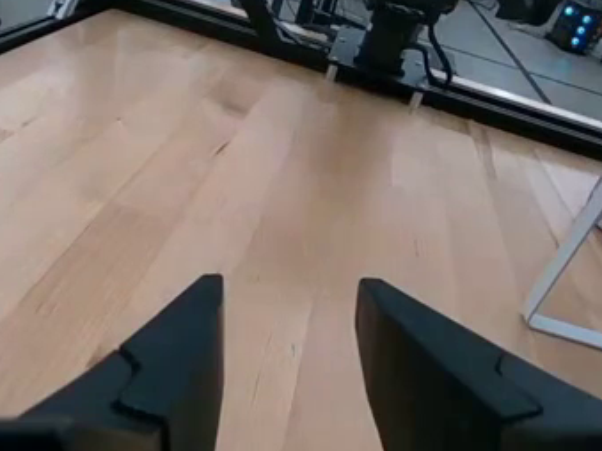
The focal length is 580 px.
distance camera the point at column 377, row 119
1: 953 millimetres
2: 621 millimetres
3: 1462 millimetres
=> 2
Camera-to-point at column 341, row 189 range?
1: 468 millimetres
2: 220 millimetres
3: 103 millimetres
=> 1
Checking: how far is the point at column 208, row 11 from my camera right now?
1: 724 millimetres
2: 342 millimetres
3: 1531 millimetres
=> 1
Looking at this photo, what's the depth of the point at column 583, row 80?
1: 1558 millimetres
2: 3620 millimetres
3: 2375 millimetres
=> 2
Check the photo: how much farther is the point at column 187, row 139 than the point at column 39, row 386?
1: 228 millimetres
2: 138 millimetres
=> 1
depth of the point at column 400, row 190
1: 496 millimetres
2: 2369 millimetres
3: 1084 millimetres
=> 1
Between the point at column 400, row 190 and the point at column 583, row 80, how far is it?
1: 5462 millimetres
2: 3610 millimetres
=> 2
